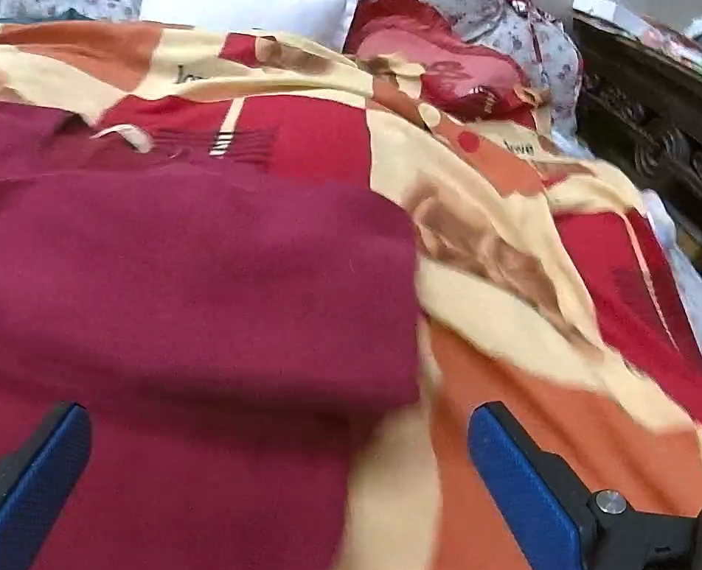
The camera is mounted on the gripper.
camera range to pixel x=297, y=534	0.14 m
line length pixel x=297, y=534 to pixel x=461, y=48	0.87 m
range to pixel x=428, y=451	0.19 m
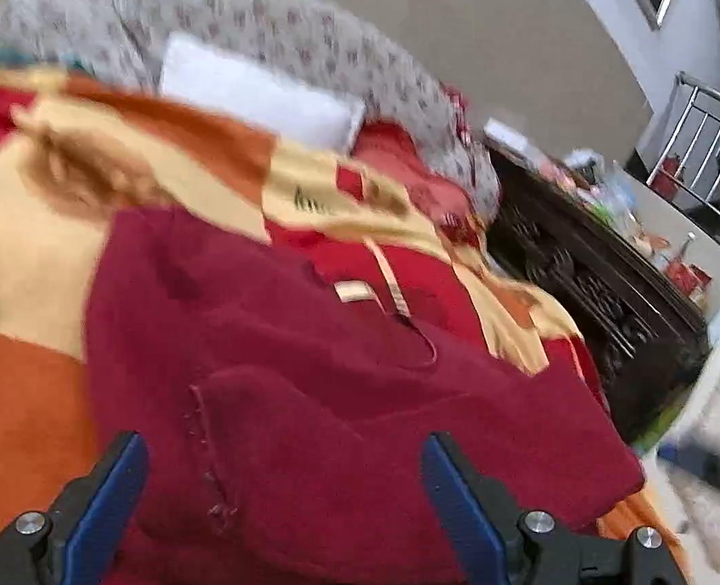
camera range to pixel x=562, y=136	1.61 m
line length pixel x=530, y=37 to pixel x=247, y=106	1.22 m
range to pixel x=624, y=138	1.80 m
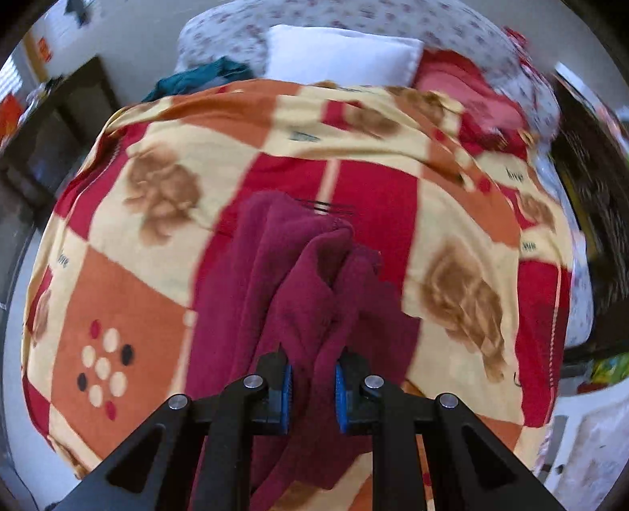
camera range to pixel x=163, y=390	0.23 m
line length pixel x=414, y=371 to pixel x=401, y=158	0.28 m
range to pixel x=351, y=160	0.33 m
